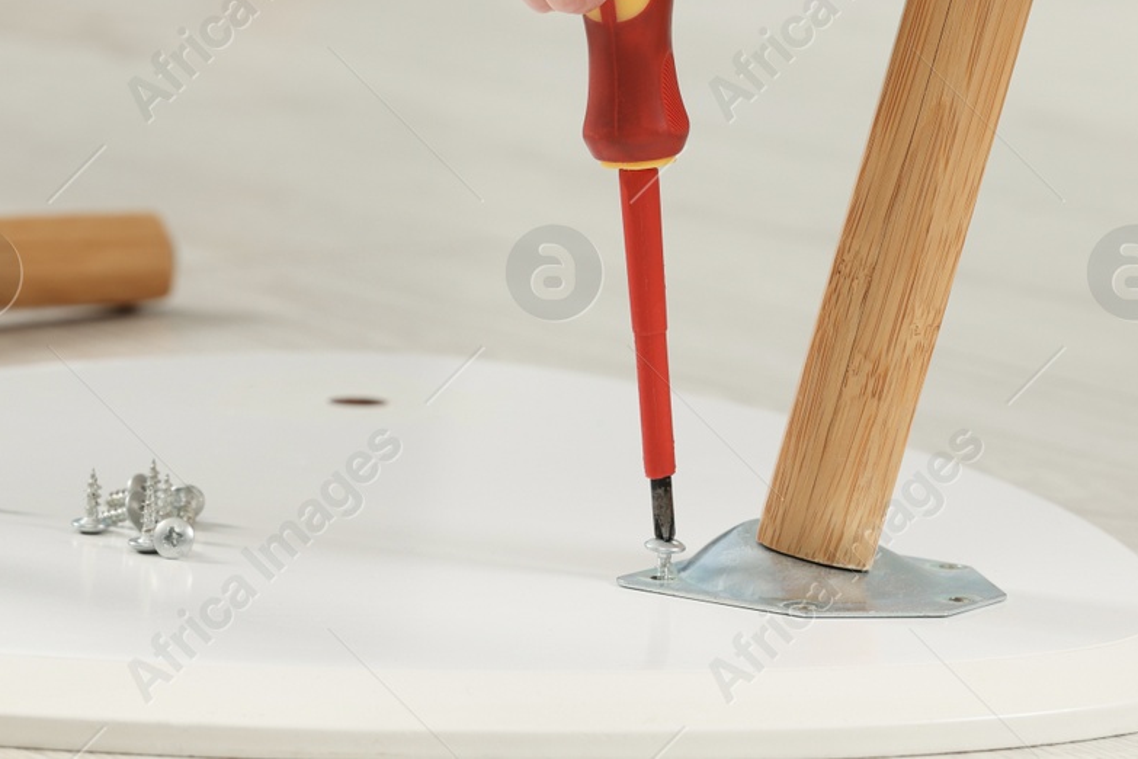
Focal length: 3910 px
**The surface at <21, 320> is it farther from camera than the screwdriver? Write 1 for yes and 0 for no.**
1

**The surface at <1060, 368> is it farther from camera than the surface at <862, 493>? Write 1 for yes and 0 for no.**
1

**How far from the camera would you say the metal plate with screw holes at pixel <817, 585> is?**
78.2 cm

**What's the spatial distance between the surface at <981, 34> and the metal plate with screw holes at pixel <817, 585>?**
11.7 cm

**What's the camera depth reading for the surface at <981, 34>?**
76.1 cm

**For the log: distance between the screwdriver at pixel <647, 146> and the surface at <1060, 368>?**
26.0 cm

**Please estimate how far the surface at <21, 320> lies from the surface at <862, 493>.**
31.8 cm

